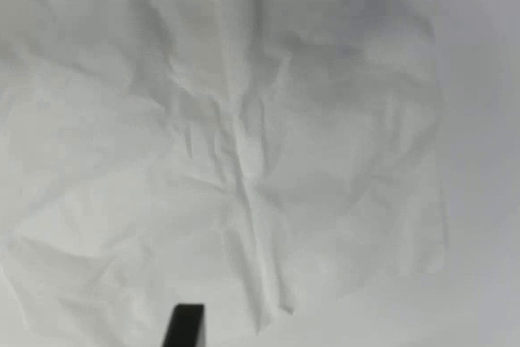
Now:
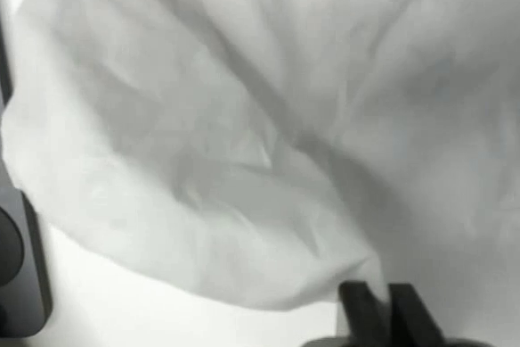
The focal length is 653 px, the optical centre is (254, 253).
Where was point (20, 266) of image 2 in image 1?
out of view
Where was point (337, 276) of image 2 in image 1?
moved
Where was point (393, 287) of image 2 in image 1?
moved
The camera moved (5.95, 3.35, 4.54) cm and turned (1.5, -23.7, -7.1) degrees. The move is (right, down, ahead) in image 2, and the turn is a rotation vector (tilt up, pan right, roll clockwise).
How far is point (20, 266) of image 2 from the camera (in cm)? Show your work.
In image 1: out of view, so can't triangulate
Depth: about 24.9 cm
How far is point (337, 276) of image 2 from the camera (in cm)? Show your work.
In image 1: it moved, so can't triangulate
Depth: about 16.8 cm
